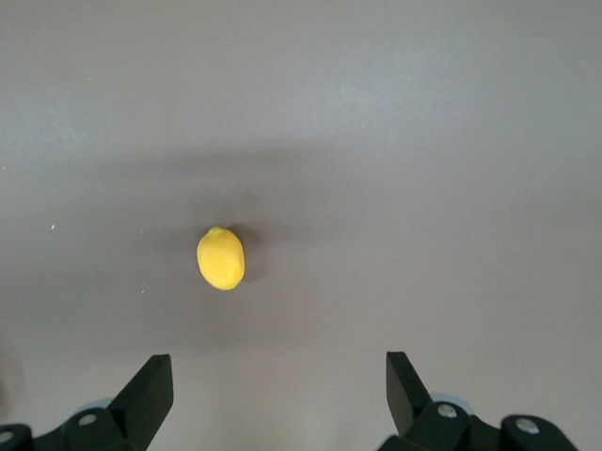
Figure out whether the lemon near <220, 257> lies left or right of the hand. left
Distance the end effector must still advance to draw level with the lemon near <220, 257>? approx. 32.2 cm
